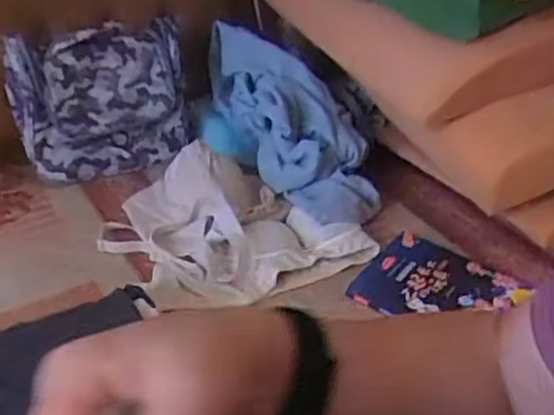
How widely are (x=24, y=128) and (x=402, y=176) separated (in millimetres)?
549

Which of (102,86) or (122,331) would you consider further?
(102,86)

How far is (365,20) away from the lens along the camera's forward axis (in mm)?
874

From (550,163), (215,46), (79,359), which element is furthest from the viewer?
(215,46)

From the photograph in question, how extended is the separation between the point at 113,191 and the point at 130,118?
0.112 m

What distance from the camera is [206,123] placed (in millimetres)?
1052

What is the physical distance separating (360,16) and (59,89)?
424 millimetres

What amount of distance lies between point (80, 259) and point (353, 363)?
636mm

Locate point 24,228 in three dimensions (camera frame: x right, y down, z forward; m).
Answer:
(-0.352, 0.029, 0.940)

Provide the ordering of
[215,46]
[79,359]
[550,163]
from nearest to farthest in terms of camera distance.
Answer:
[79,359]
[550,163]
[215,46]

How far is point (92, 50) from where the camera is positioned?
0.954 m

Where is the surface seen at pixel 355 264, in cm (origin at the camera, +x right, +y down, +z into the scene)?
(10.3, 7.5, 89.7)

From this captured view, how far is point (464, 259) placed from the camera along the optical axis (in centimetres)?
90.0

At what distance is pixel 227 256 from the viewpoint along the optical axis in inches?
33.85

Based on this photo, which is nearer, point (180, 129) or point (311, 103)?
point (311, 103)

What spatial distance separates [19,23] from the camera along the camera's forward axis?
3.318 ft

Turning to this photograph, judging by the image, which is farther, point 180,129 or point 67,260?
point 180,129

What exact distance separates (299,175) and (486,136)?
0.255 m

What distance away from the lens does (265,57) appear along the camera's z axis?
38.34 inches

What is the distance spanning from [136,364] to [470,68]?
0.694 m

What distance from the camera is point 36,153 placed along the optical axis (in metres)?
0.982

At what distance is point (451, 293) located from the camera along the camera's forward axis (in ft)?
2.819

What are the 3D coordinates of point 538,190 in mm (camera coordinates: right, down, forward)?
(335, -22, 886)
